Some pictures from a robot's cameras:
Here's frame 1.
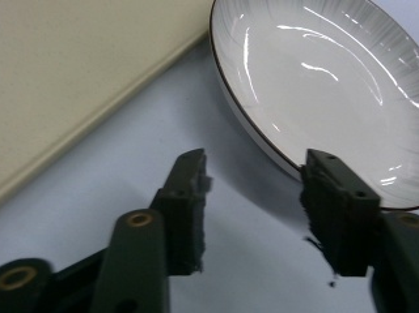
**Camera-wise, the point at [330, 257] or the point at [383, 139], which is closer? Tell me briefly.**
The point at [330, 257], by the look of it.

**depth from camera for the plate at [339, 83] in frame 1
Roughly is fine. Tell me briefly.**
Roughly 21 cm from the viewpoint.

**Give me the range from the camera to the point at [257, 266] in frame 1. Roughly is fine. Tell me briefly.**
Its depth is about 14 cm.

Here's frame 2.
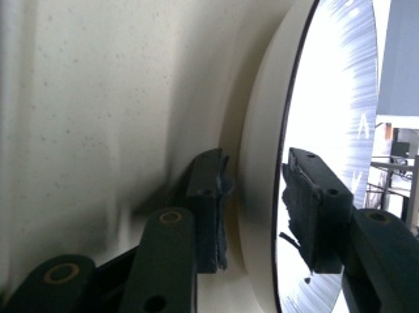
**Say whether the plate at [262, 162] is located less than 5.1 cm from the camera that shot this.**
No

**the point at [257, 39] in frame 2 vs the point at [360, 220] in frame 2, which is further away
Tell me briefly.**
Looks like the point at [257, 39] in frame 2.

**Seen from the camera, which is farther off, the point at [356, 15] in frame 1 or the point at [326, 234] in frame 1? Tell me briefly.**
the point at [356, 15] in frame 1

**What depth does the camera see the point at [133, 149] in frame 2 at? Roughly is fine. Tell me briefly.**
Approximately 8 cm.

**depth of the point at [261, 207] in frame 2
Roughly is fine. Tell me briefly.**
The point at [261, 207] in frame 2 sits about 8 cm away.

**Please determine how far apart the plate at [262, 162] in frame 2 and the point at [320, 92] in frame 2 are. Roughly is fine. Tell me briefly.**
Straight line: 12 cm.

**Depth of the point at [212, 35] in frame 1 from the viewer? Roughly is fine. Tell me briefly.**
Estimated at 15 cm.

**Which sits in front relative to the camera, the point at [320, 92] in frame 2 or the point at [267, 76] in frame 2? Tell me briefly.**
That would be the point at [267, 76] in frame 2.

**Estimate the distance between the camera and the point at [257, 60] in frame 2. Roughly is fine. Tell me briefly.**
Roughly 13 cm.

